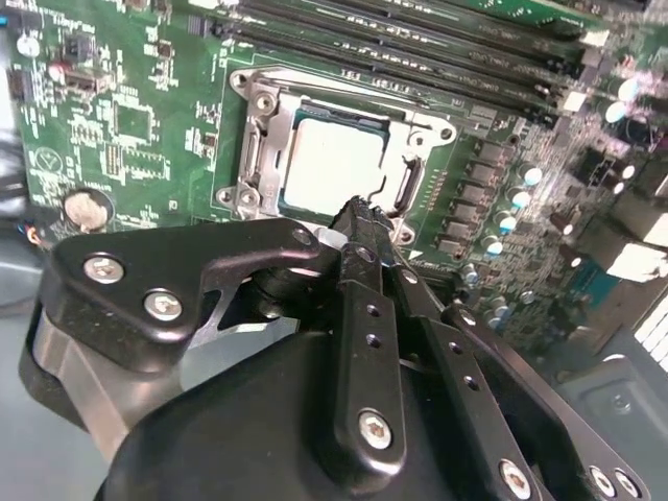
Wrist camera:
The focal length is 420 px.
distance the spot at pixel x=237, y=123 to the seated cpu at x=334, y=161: 4.7 cm.
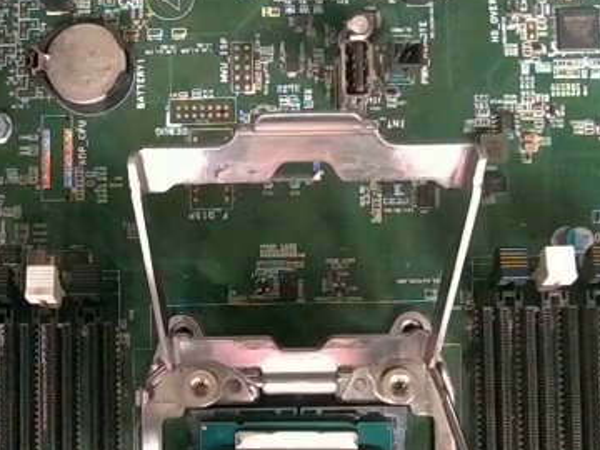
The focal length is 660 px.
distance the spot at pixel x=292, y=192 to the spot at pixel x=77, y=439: 8.0 cm.
